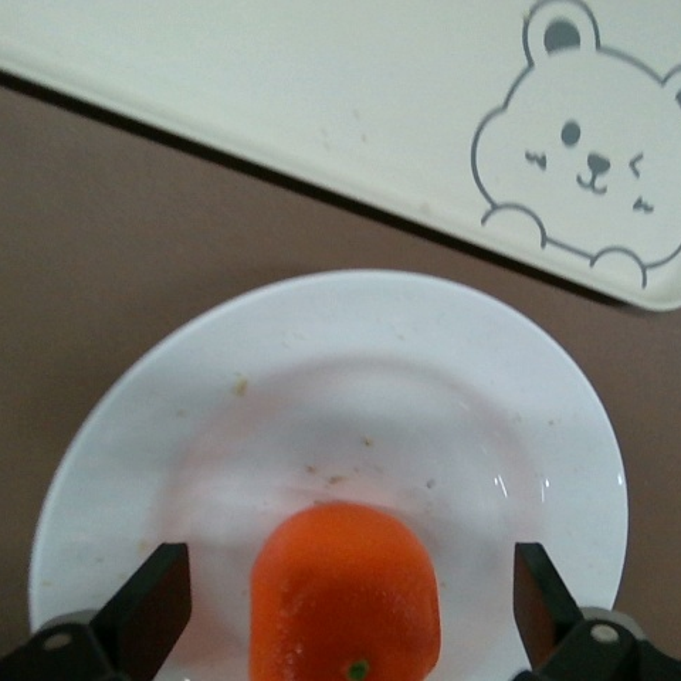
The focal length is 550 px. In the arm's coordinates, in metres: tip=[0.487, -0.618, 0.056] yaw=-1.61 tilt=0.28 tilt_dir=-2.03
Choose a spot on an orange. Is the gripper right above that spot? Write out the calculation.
Orange: at (344, 580)
Going straight down, the gripper lands at: (324, 472)
Gap right in the picture: about -0.001 m
Gap up in the picture: about -0.016 m
Picture right, in the arm's axes = (cos(yaw), sin(yaw)) = (cos(-1.61), sin(-1.61)) = (-0.039, -0.999)
Picture up, in the arm's axes = (-sin(yaw), cos(yaw)) = (0.999, -0.039)
Move = gap right * picture right + gap up * picture up = -0.001 * (-0.039, -0.999) + (-0.016) * (0.999, -0.039) = (-0.016, 0.002) m
New position = tip + move = (0.487, -0.618) + (-0.016, 0.002) = (0.471, -0.616) m
Length of the move = sqrt((-0.016)^2 + 0.002^2) = 0.016 m
Lined up (within 0.02 m)? 0.016 < 0.02, so yes
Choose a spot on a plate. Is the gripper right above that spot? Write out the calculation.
Plate: at (400, 393)
Going straight down, the gripper lands at: (324, 472)
Gap right in the picture: about 0.032 m
Gap up in the picture: about 0.031 m
Picture right, in the arm's axes = (cos(yaw), sin(yaw)) = (cos(-1.61), sin(-1.61)) = (-0.039, -0.999)
Picture up, in the arm's axes = (-sin(yaw), cos(yaw)) = (0.999, -0.039)
Move = gap right * picture right + gap up * picture up = 0.032 * (-0.039, -0.999) + 0.031 * (0.999, -0.039) = (0.030, -0.033) m
New position = tip + move = (0.487, -0.618) + (0.030, -0.033) = (0.517, -0.651) m
Length of the move = sqrt(0.030^2 + (-0.033)^2) = 0.045 m
Lined up (within 0.02 m)? 0.045 >= 0.02, so no
